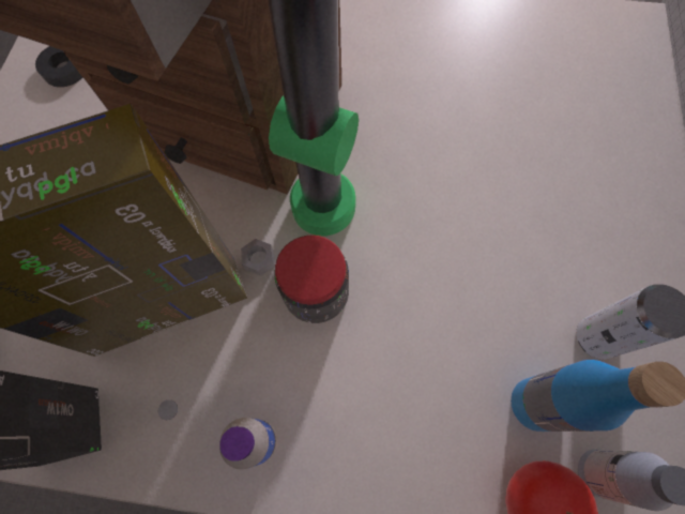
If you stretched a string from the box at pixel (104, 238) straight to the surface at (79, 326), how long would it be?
That's roughly 6.7 inches.
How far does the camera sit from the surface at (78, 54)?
About 13.3 inches from the camera.
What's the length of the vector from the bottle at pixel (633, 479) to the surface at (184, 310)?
approx 19.0 inches
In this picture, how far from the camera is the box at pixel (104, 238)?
Somewhere near 13.6 inches.
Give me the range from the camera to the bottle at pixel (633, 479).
It's about 16.2 inches away.
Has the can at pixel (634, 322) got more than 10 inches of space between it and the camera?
yes
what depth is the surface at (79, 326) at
Roughly 18.3 inches from the viewpoint.
